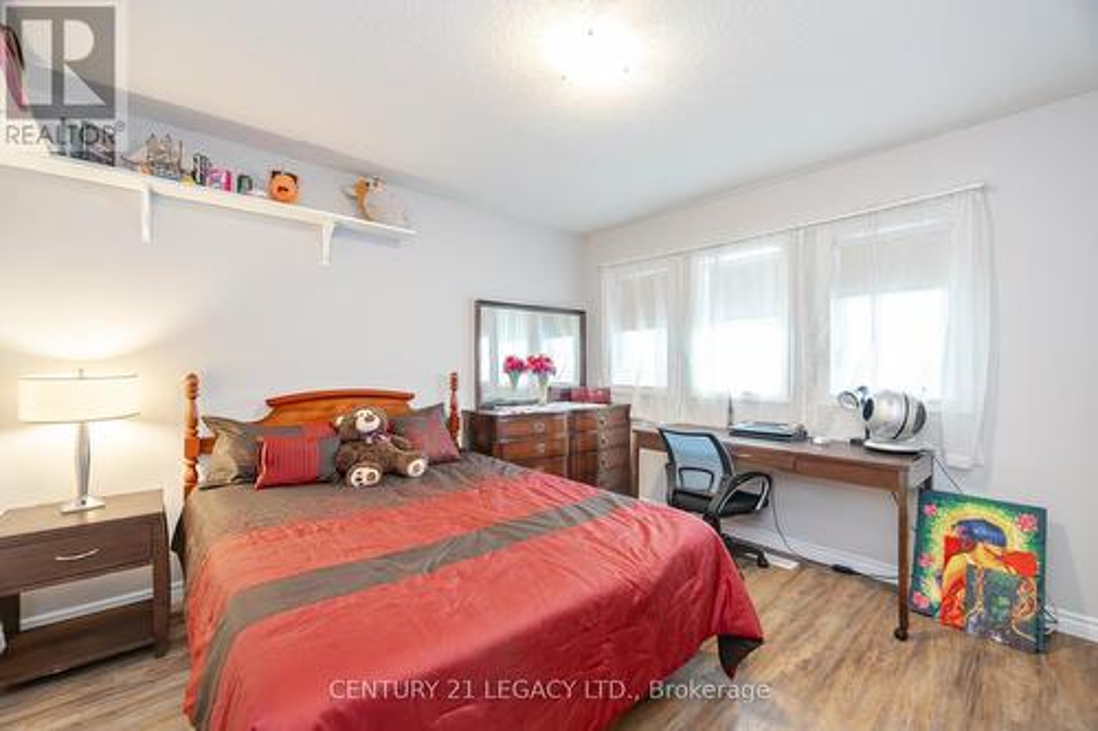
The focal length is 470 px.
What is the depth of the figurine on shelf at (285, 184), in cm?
262.9
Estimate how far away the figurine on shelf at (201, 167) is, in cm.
238.7
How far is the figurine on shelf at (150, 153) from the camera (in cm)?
227.1
